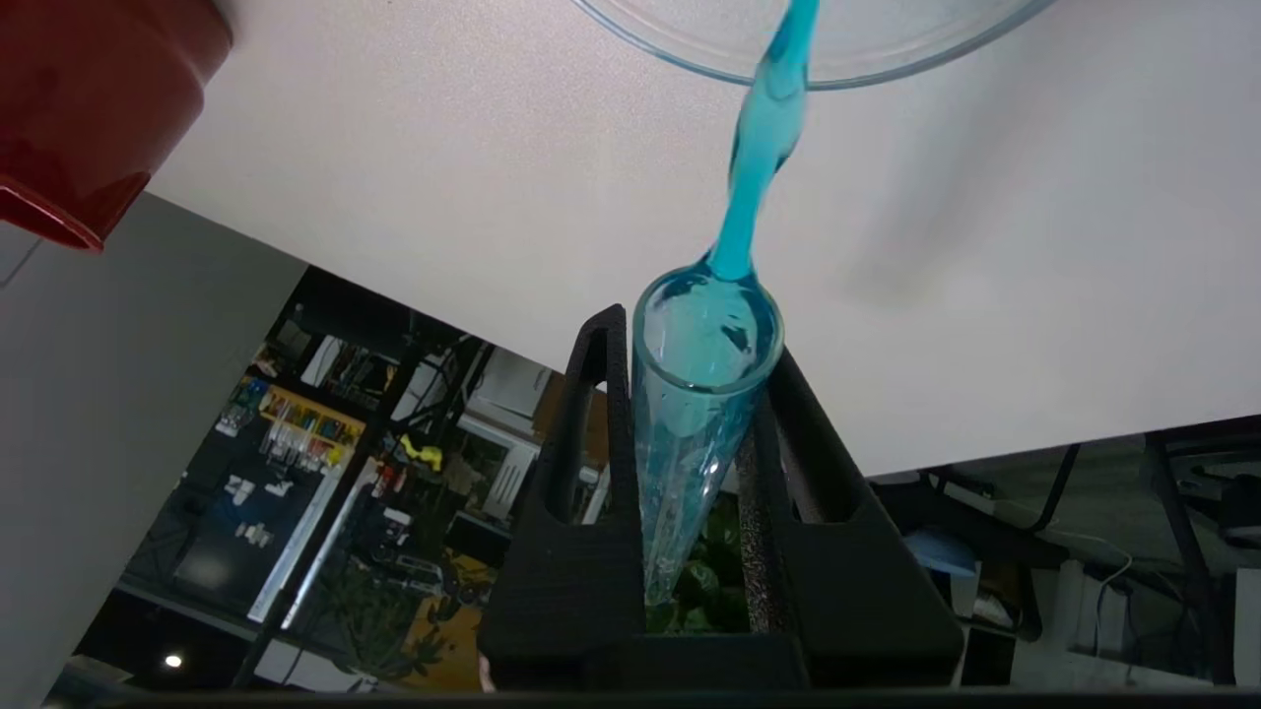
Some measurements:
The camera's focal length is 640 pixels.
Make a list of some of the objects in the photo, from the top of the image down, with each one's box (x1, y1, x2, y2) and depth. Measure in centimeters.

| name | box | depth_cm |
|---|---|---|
| red cup | [0, 0, 232, 251] | 18.8 |
| green plant | [326, 565, 419, 679] | 324.4 |

